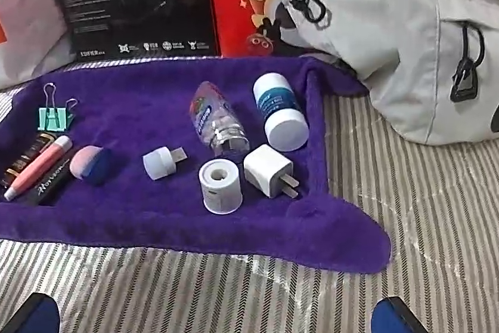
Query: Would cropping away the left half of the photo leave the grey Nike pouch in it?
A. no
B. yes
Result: B
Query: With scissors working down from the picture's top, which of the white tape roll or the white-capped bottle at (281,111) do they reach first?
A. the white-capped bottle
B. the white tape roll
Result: A
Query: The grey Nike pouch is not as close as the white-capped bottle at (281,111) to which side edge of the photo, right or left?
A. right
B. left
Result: B
